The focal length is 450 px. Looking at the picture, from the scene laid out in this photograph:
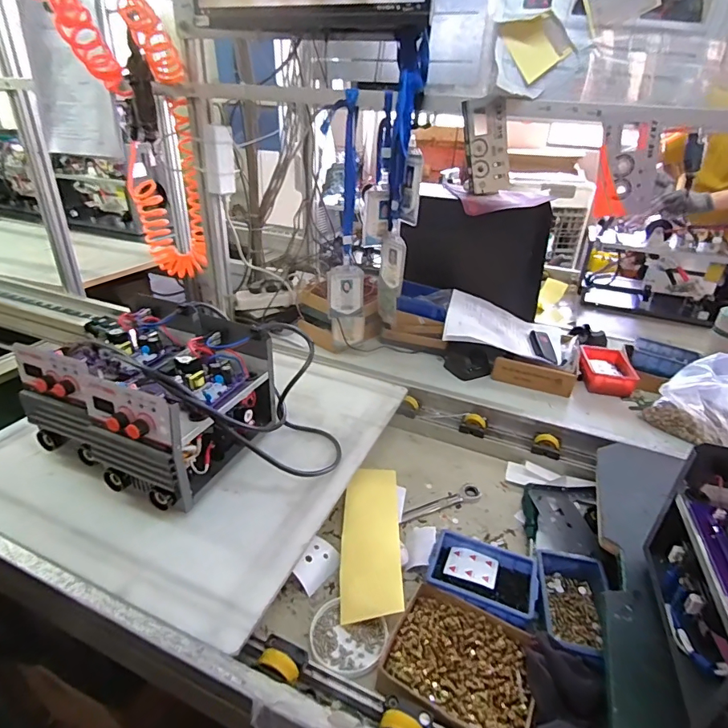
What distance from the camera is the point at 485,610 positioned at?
597 mm

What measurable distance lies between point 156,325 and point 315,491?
0.40 m

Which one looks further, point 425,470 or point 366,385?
point 366,385

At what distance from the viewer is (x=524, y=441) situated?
35.22 inches

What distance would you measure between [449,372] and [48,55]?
1.10 metres

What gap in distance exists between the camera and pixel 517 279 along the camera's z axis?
110.0 cm

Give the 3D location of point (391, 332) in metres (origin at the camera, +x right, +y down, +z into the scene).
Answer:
(0.071, -0.081, 1.139)

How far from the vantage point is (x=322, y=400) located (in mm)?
907

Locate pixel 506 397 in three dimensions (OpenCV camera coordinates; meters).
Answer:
(0.311, 0.073, 0.966)

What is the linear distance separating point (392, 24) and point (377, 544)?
2.595ft

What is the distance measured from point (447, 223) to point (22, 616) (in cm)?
105.8

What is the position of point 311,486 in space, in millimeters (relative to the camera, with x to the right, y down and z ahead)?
(-83, 193, 719)

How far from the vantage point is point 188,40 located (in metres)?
0.85

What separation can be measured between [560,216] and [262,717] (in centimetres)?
264.2

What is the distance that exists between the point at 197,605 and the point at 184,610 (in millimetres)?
14

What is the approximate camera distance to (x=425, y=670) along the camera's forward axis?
53.7 cm

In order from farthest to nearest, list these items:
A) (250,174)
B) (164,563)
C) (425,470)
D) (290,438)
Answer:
(250,174) → (425,470) → (290,438) → (164,563)

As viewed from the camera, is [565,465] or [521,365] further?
[521,365]

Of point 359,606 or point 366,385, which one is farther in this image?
point 366,385

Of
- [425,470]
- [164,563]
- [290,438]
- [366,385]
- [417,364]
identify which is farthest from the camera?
[417,364]

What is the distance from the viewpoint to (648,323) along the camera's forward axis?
137.9 cm

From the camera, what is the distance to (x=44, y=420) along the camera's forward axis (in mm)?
710

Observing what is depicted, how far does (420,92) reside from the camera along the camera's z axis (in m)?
0.71
